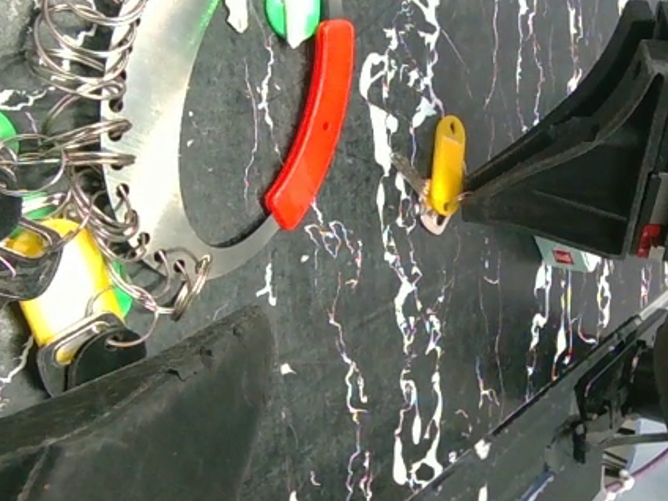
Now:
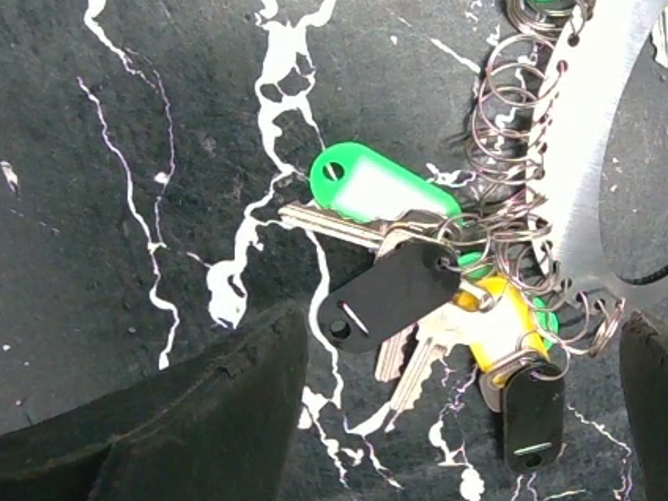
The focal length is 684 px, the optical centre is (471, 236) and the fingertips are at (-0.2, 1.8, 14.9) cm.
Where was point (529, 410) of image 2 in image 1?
[102, 390]
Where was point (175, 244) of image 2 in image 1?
out of view
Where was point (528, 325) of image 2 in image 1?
[102, 282]
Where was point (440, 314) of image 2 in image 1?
out of view
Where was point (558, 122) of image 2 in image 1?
[137, 54]
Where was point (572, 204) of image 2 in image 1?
[150, 151]
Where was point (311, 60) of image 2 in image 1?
out of view
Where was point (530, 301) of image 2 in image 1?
[107, 249]
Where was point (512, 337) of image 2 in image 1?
[81, 300]
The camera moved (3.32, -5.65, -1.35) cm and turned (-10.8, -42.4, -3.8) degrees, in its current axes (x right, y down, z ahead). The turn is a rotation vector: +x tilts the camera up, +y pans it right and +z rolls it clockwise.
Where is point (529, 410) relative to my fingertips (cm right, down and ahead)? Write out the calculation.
In image 1: (102, 390)
Lens distortion: small
With the camera's turn undone = (102, 390) rotated by (10.8, 42.4, 3.8) degrees = (641, 239)
Disparity in y = 239 − 410 = -171 px
Pixels from centre = 239 − 236 = 3 px
Depth = (focal length × move down − pixels from centre × move ahead) ÷ disparity = (684 × (-5.65) − 3 × (-1.35)) ÷ (-171) = (-3864.6 − (-4.05)) ÷ (-171) = -3860.55 ÷ (-171) = 22.6 cm
Right of the camera = (x − centre x) × depth ÷ focal length = (529 − 471) × 22.6 ÷ 684 = 1.9 cm
Down from the camera = (y − centre y) × depth ÷ focal length = (410 − 236) × 22.6 ÷ 684 = 5.7 cm
Offset = (right, down, depth) − fingertips = (1.9, 5.7, 22.6) − (-0.2, 1.8, 14.9) = (2.1, 3.9, 7.7) cm
If I closed now, would that point be between the fingertips? no
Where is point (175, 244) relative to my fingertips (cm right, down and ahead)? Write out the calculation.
In image 1: out of view, so can't triangulate
Estimated depth ≈ 19.3 cm
Right of the camera = (x − centre x) × depth ÷ focal length = (175 − 471) × 19.3 ÷ 684 = -8.4 cm
Down from the camera = (y − centre y) × depth ÷ focal length = (244 − 236) × 19.3 ÷ 684 = 0.2 cm
Offset = (right, down, depth) − fingertips = (-8.4, 0.2, 19.3) − (-0.2, 1.8, 14.9) = (-8.2, -1.6, 4.4) cm
If I closed now, would that point be between the fingertips? no
